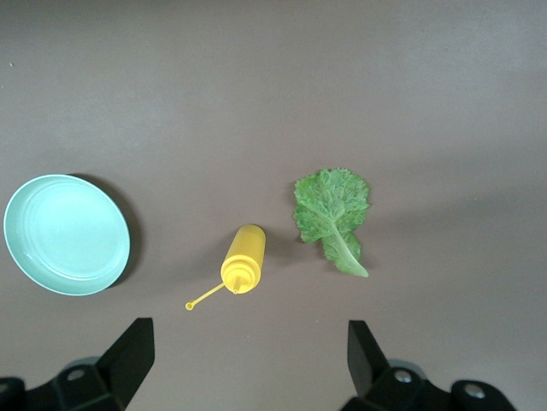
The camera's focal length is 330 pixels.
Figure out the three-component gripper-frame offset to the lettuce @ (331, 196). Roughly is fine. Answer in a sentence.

Go 10 centimetres to the right, 4 centimetres up and 33 centimetres forward.

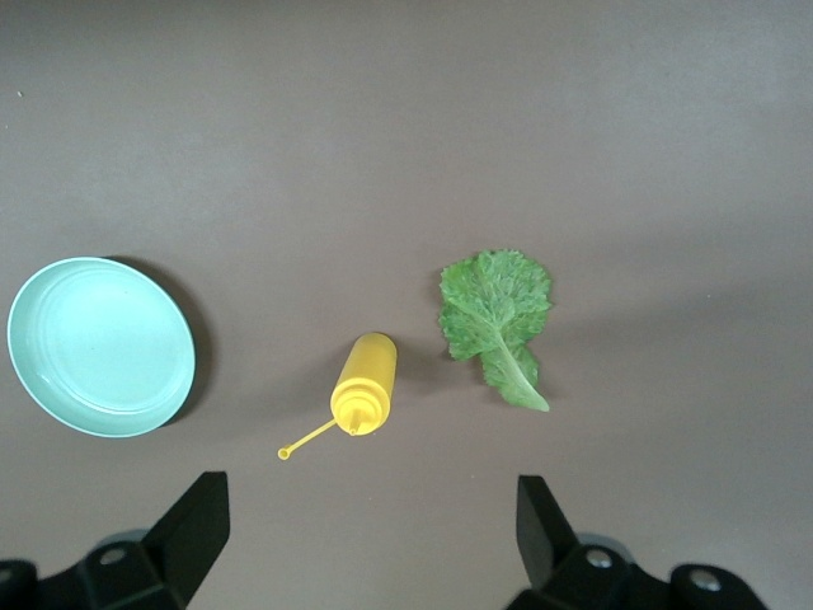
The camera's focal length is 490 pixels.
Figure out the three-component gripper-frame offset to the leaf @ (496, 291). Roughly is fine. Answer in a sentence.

Go 10 centimetres to the right, 4 centimetres up and 33 centimetres forward.

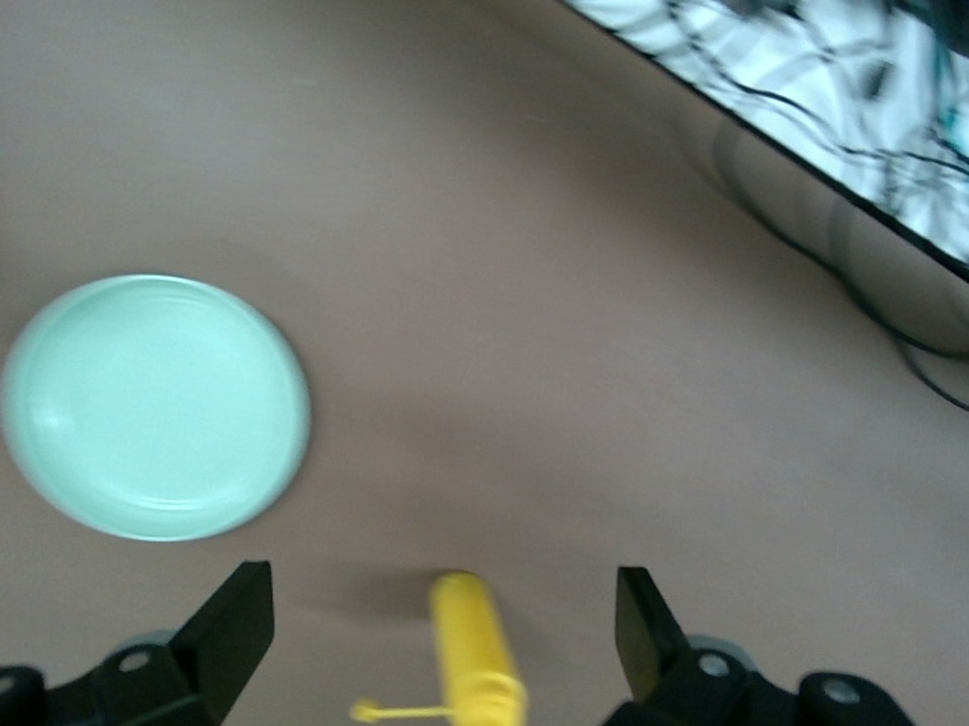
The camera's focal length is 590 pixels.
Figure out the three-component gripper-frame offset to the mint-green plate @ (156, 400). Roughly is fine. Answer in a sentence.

Go 24 centimetres to the left, 0 centimetres up and 28 centimetres forward.

